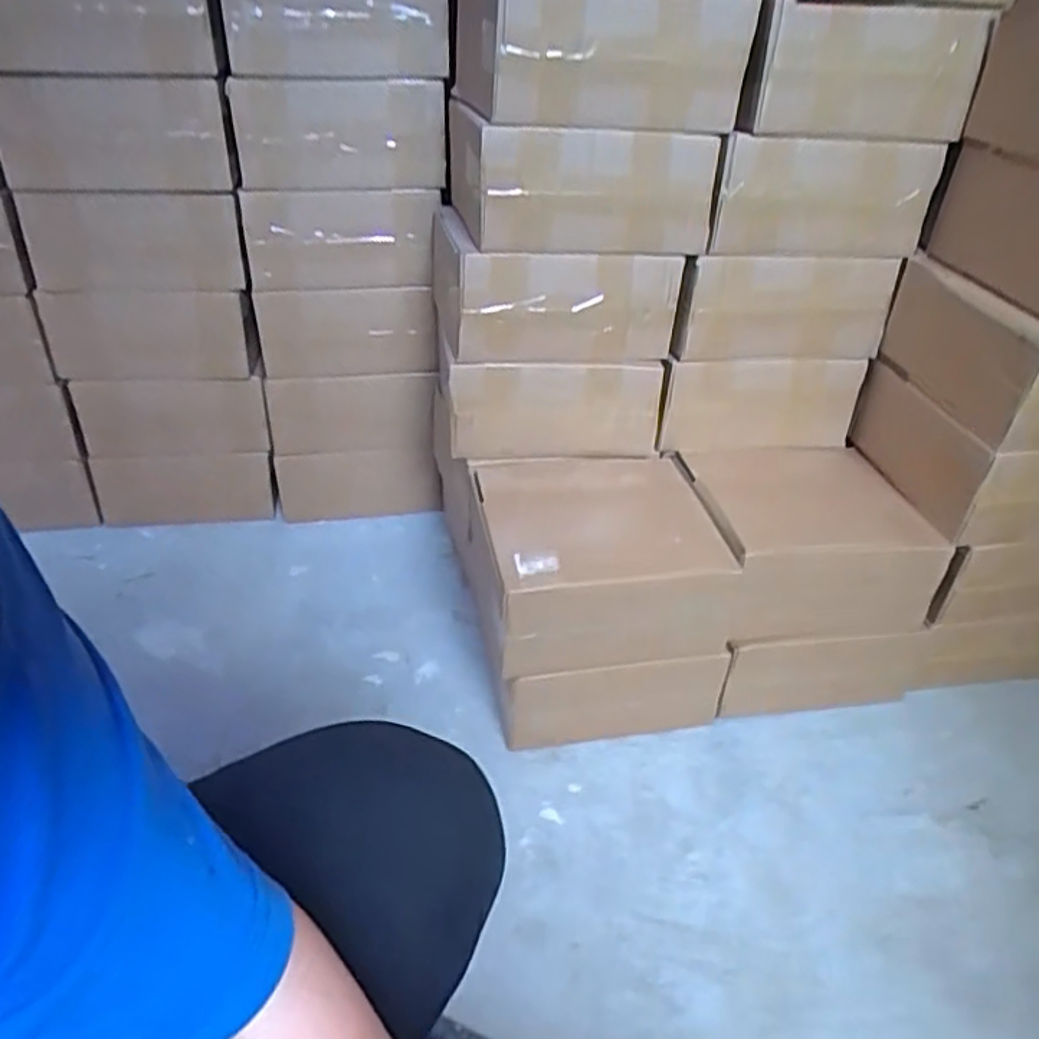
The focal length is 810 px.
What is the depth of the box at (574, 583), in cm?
96.8
